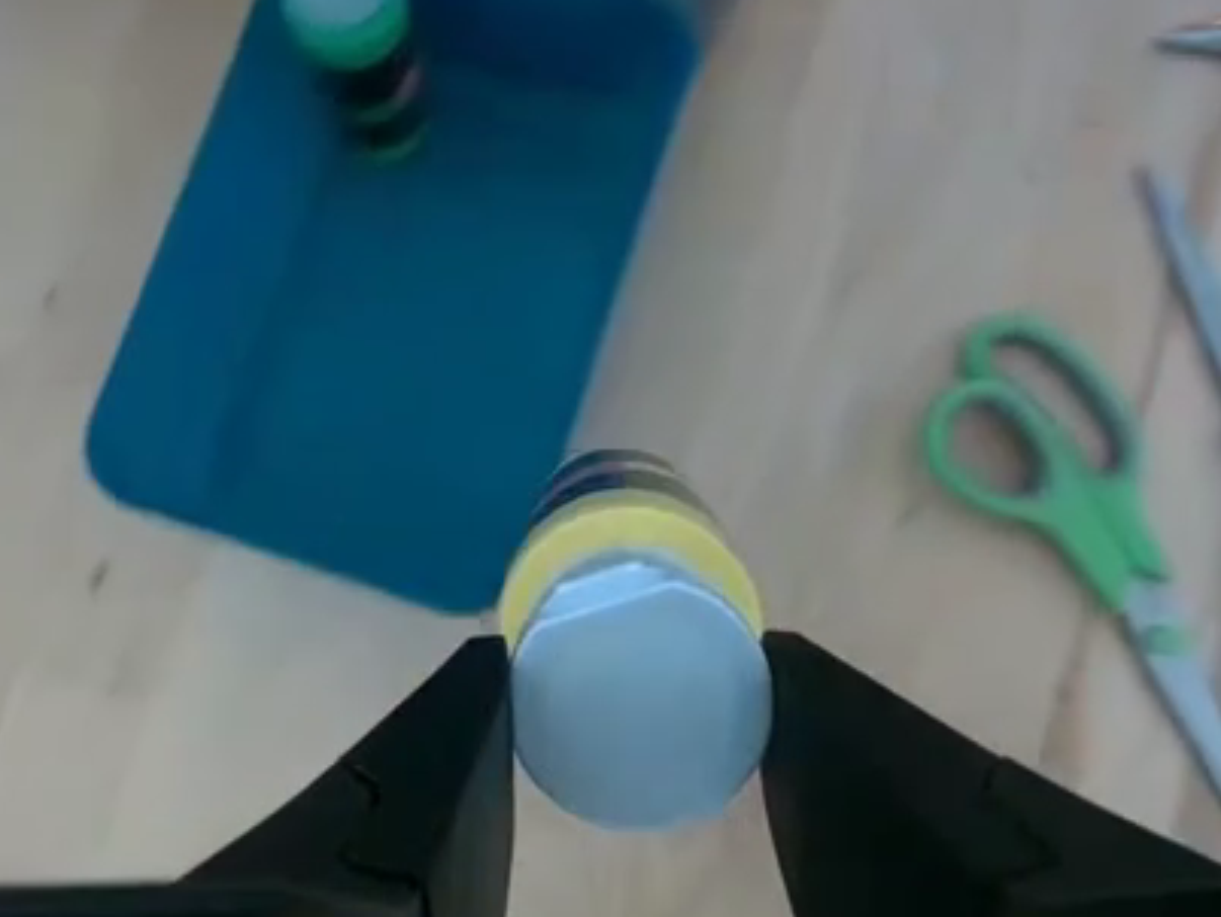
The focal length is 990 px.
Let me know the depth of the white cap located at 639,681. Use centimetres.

~9.2 centimetres

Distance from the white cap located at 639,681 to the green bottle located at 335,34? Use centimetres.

~23.3 centimetres

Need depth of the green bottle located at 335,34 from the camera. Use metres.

~0.265 metres

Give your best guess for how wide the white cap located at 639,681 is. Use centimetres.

~2.4 centimetres

